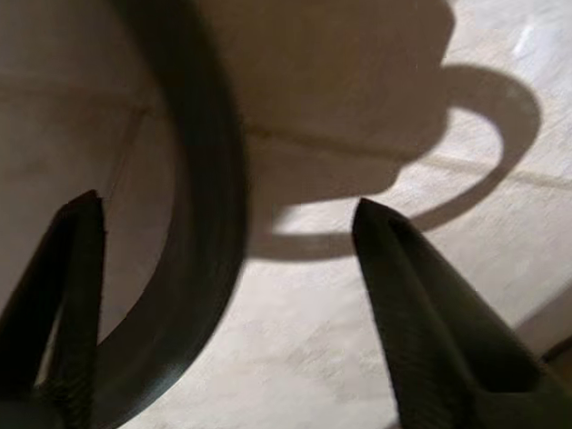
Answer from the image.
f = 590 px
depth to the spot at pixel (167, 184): 14.6 centimetres
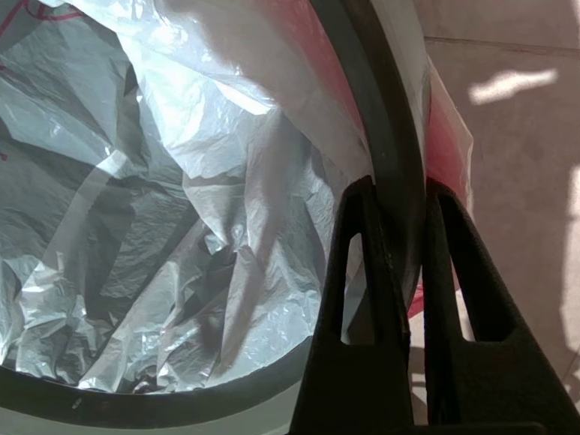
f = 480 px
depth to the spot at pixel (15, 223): 23.4 centimetres
